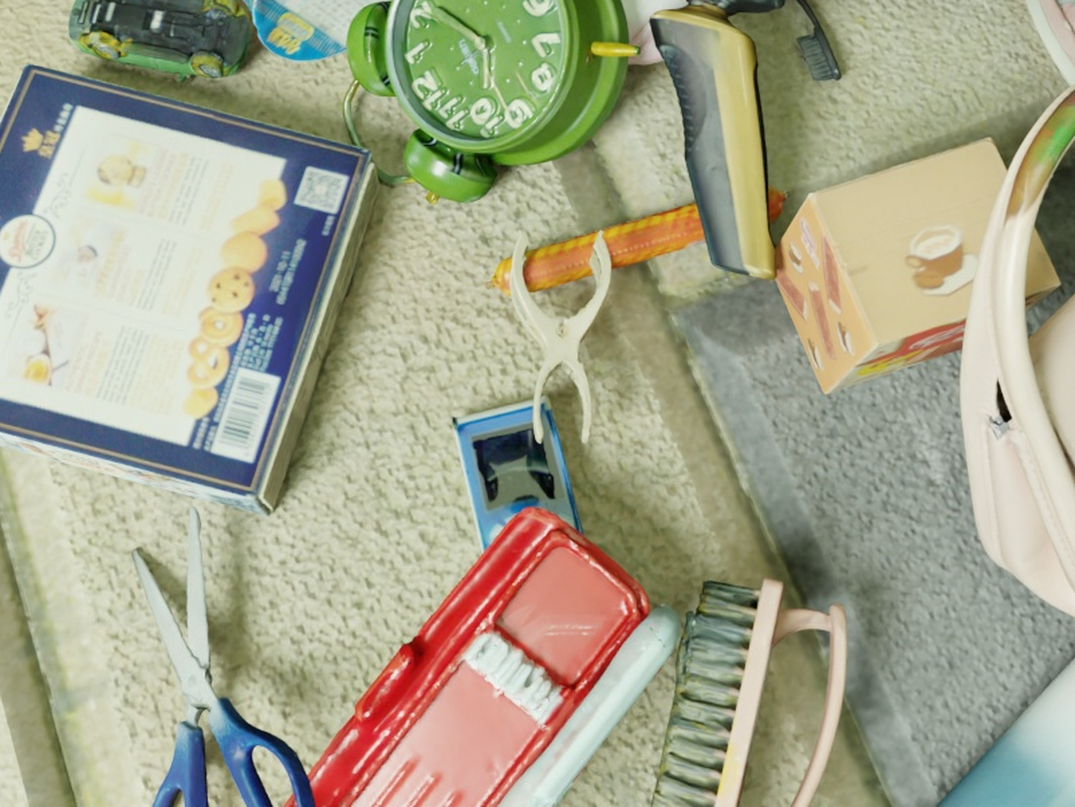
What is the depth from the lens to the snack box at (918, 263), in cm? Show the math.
Opposite edges: (788, 315), (1034, 231)
Real size across the view ≈ 12.4 cm
Size in pixels = sqrt((1034 - 788)^2 + (315 - 231)^2) = 260 px
Focal length ≈ 1230 px
Distance = focal length * real size / size in pixels = 1230 * 12.4 / 260 = 58.7 cm
